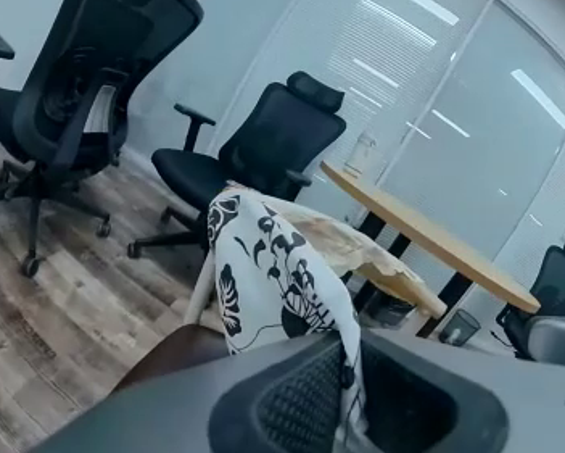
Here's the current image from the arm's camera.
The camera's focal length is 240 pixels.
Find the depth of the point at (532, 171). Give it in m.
1.081 m or so.

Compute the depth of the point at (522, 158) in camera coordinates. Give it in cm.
108.1 cm.

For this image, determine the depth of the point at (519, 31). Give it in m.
The depth is 0.820 m.

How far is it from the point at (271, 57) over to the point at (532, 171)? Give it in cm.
Best guess: 193.4 cm.

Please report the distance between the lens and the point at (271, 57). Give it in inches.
It's 52.3 in away.

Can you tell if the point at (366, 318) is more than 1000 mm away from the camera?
yep

